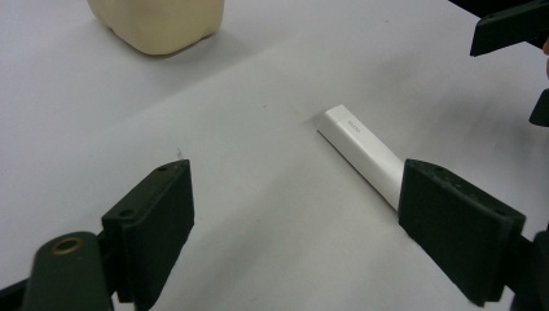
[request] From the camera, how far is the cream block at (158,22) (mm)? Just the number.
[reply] 188
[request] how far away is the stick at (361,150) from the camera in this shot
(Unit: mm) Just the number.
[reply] 183
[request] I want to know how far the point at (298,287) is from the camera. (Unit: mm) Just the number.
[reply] 146
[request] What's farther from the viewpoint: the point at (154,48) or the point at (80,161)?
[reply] point at (154,48)
